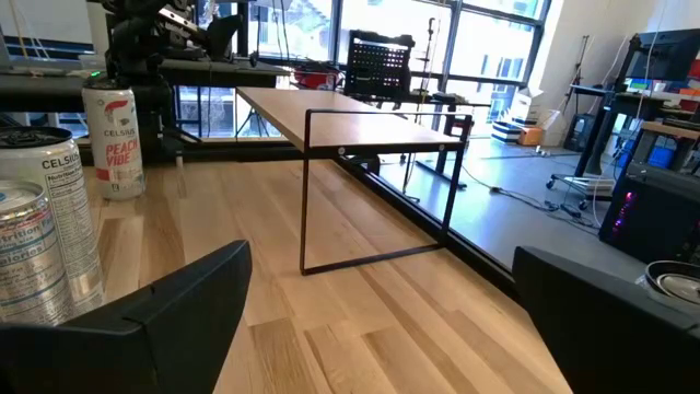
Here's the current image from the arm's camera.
(1) I need to center on the can at (35,289). Shift left or right?
A) left
B) right
Solution: A)
(2) What forward distance along the gripper's pointing direction separates the fingertips from the can at (35,289)?
A) 34.2 centimeters
B) 4.2 centimeters
C) 8.5 centimeters
D) 17.1 centimeters
Solution: C)
